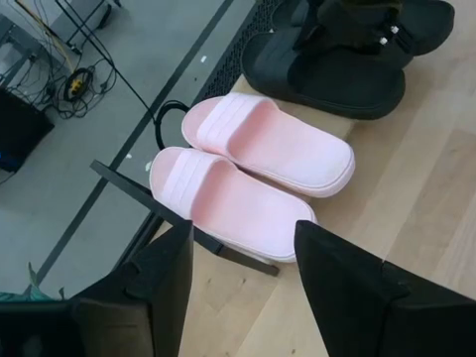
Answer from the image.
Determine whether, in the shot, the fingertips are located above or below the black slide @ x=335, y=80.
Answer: In the shot, the fingertips are below the black slide @ x=335, y=80.
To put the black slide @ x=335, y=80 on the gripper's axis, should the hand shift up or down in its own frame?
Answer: To aim directly at the black slide @ x=335, y=80, the end effector must shift, in its own frame, up.
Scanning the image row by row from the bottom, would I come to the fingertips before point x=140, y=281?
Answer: No.
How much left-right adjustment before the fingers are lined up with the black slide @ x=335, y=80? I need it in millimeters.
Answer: With respect to the gripper tips, the lateral displacement of the black slide @ x=335, y=80 is 140 millimetres right.
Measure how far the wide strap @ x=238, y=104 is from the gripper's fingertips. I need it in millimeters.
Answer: The wide strap @ x=238, y=104 is located 339 millimetres from the end effector's fingertips.
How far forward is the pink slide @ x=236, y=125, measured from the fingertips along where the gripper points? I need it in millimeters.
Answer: Only counting the approach direction, the pink slide @ x=236, y=125 is forward of the fingertip plane by 308 millimetres.
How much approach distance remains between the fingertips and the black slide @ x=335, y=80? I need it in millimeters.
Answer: The approach depth from the fingertips to the black slide @ x=335, y=80 is about 335 millimetres.
